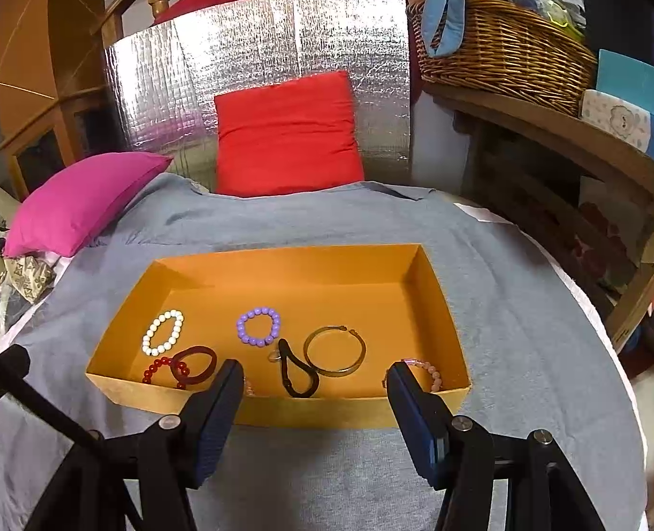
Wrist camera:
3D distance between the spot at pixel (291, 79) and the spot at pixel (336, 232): 0.595 m
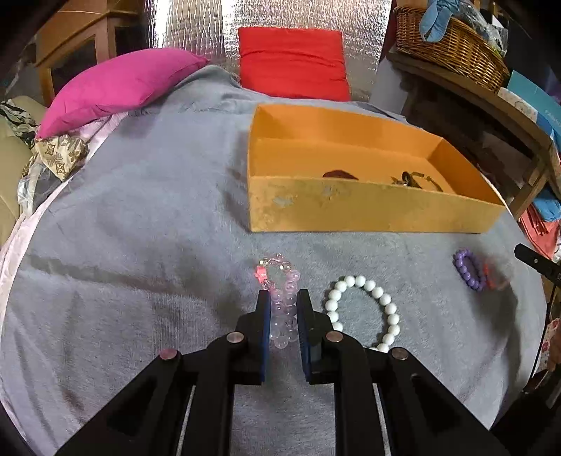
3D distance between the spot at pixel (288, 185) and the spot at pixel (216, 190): 0.113 m
